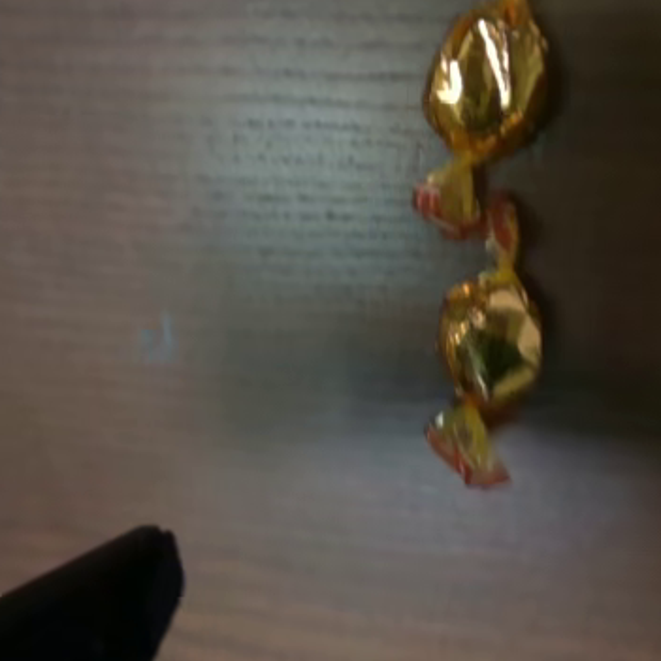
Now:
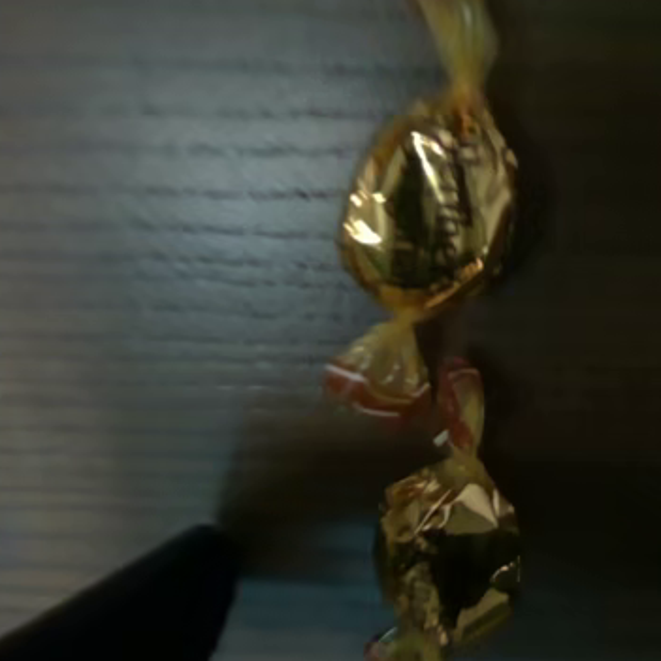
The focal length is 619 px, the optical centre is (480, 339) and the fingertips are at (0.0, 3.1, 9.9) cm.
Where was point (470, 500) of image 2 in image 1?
[506, 295]
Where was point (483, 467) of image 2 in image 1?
[516, 276]
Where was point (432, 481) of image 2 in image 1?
[479, 280]
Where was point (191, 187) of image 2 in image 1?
[314, 70]
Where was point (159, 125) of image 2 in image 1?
[293, 24]
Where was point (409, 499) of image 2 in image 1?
[463, 297]
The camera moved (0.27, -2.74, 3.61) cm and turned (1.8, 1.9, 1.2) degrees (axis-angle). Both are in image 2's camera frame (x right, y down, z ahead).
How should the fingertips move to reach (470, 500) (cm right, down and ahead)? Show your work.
In image 1: (506, 295)
Lens distortion: small
With the camera's turn undone = (506, 295) rotated by (-1.8, -1.9, -1.2) degrees = (485, 314)
Disparity in y = 314 − 500 = -186 px
Pixels from centre = 314 − 339 = -25 px
Depth = (focal length × move down − pixels from centre × move ahead) / disparity = (619 × (-2.74) − (-25) × 3.61) / (-186) = (-1696.06 − (-90.25)) / (-186) = -1605.81 / (-186) = 8.6 cm
Right of the camera = (x − centre x) × depth / focal length = (470 − 480) × 8.6 / 619 = -0.1 cm
Down from the camera = (y − centre y) × depth / focal length = (500 − 339) × 8.6 / 619 = 2.2 cm
Offset = (right, down, depth) − fingertips = (-0.1, 2.2, 8.6) − (0.0, 3.1, 9.9) = (-0.1, -0.9, -1.3) cm
Between the fingers? maybe
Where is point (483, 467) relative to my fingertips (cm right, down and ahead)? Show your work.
In image 1: (516, 276)
Lens distortion: small
With the camera's turn undone = (516, 276) rotated by (-1.8, -1.9, -1.2) degrees = (494, 295)
Disparity in y = 295 − 467 = -172 px
Pixels from centre = 295 − 339 = -44 px
Depth = (focal length × move down − pixels from centre × move ahead) / disparity = (619 × (-2.74) − (-44) × 3.61) / (-172) = (-1696.06 − (-158.84)) / (-172) = -1537.22 / (-172) = 8.9 cm
Right of the camera = (x − centre x) × depth / focal length = (483 − 480) × 8.9 / 619 = 0.0 cm
Down from the camera = (y − centre y) × depth / focal length = (467 − 339) × 8.9 / 619 = 1.8 cm
Offset = (right, down, depth) − fingertips = (0.0, 1.8, 8.9) − (0.0, 3.1, 9.9) = (0.0, -1.3, -1.0) cm
Between the fingers? maybe
